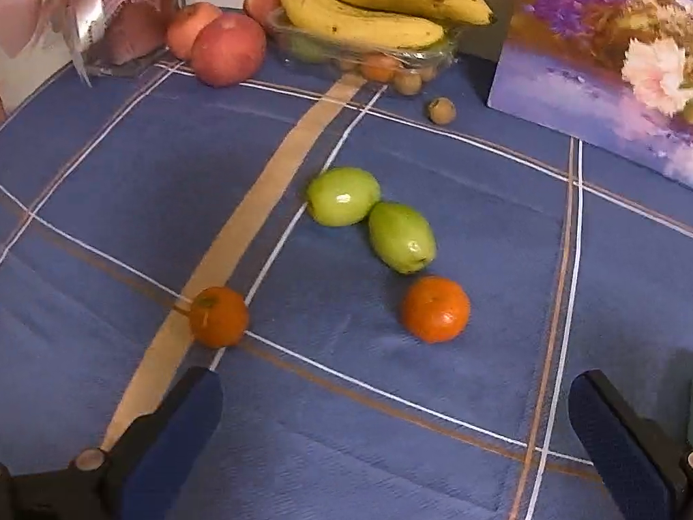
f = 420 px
The smaller orange at x=435, y=310 is approximately 3.9 centimeters in width.
Taking depth into account, the blue cloth at x=378, y=495 and the smaller orange at x=435, y=310 are 10.9 centimeters apart.
The camera's distance to the red fruit at x=226, y=52 comes out to 34.9 centimeters.
